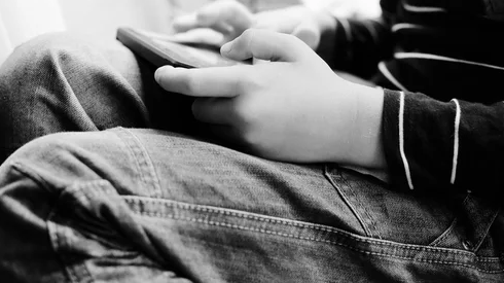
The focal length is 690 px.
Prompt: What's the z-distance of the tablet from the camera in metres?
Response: 0.480 m

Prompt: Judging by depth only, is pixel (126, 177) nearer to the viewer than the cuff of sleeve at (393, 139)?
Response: yes

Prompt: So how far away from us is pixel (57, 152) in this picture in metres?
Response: 0.362 m

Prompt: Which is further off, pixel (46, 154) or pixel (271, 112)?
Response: pixel (271, 112)

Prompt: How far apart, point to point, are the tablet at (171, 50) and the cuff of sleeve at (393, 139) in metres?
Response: 0.162 m

